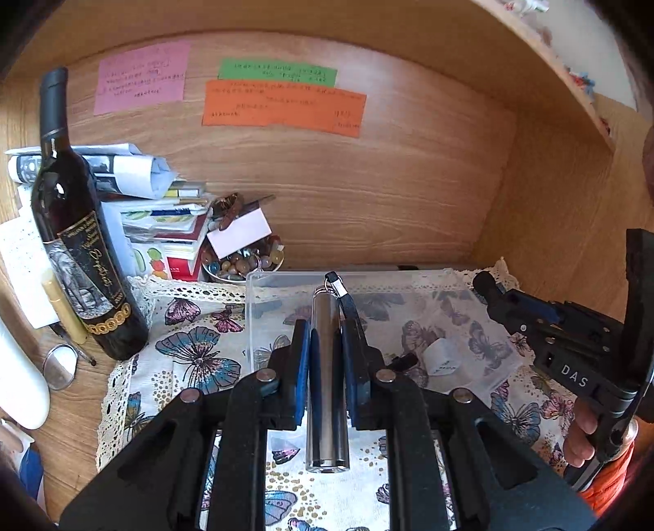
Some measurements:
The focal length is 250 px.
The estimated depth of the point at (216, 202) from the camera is 31 cm.
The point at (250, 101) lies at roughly 25 cm from the camera.
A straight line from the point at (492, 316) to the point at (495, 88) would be 33 cm long.
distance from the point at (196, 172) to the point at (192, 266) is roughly 13 cm
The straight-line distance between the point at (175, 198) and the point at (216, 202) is 8 cm.
